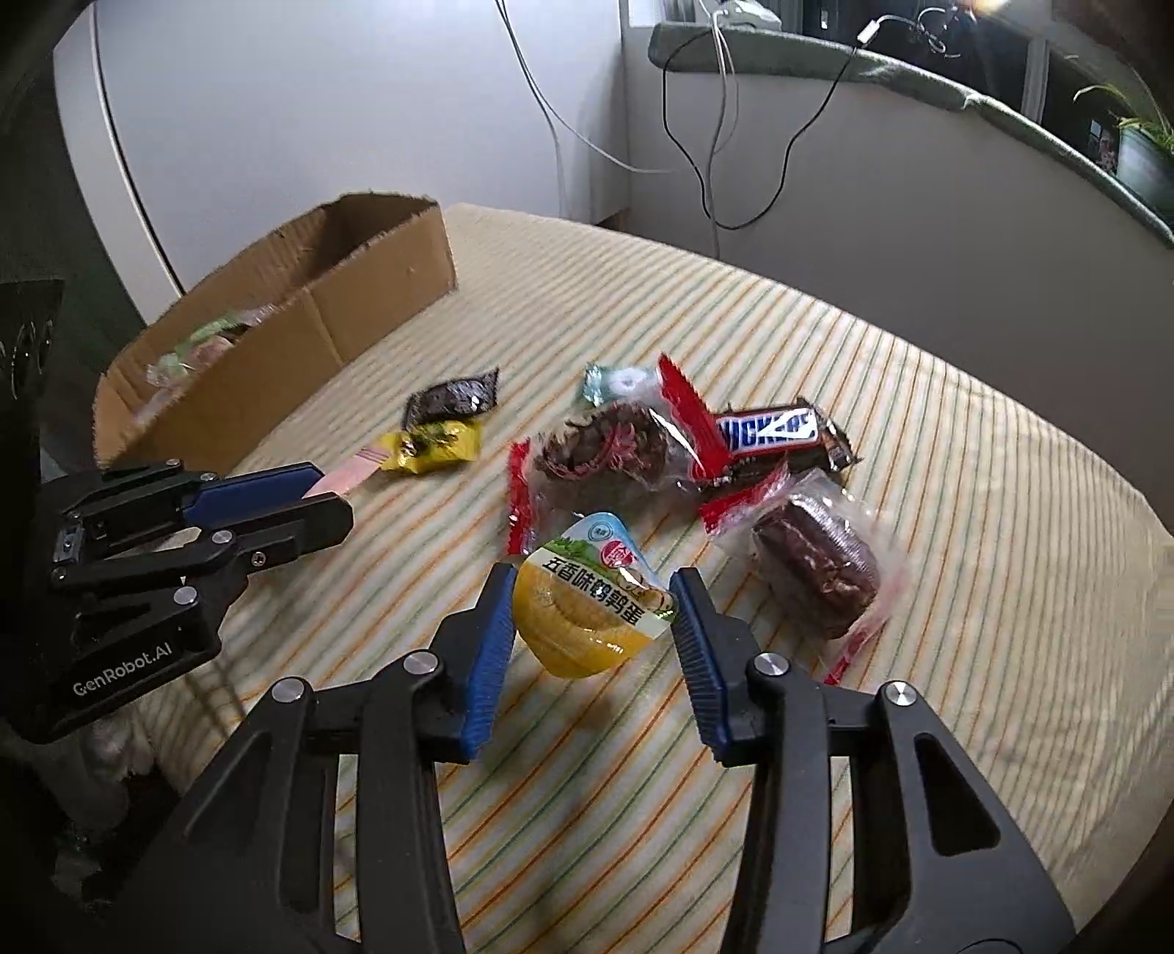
For the brown cardboard box at pixel (356, 266) to reach the yellow packet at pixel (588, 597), which vertical direction in the image does it need to move? Answer: down
The brown cardboard box at pixel (356, 266) stays where it is. Does the yellow packet need to be moved left or right to reach it? Answer: left
is the striped cloth at pixel (593, 829) left or right of the brown cardboard box at pixel (356, 266) in this picture? Answer: right
